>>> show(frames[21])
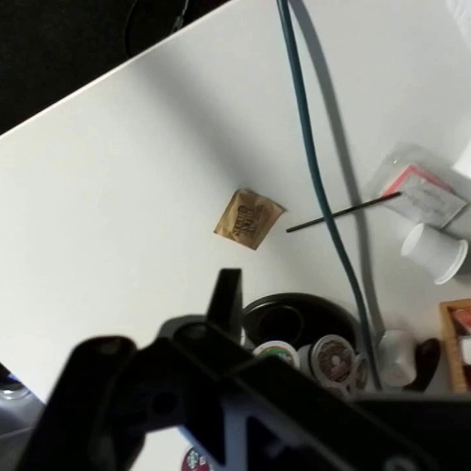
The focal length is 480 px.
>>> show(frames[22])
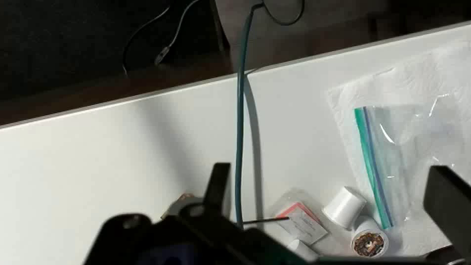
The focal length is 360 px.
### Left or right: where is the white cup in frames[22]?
right

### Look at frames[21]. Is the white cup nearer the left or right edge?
right

